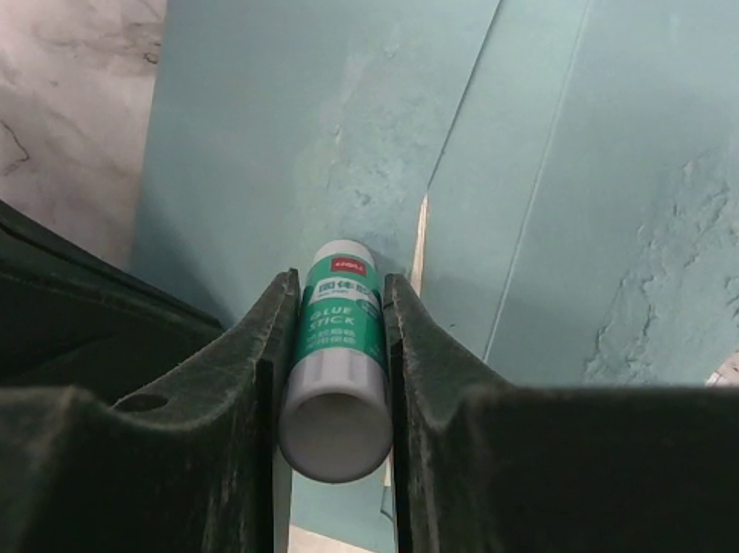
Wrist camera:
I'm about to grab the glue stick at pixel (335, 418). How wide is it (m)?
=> 0.017 metres
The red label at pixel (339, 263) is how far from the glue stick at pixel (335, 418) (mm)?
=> 51 millimetres
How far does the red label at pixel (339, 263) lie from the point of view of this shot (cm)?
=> 14.5 centimetres
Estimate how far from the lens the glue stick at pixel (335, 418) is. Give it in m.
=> 0.099 metres
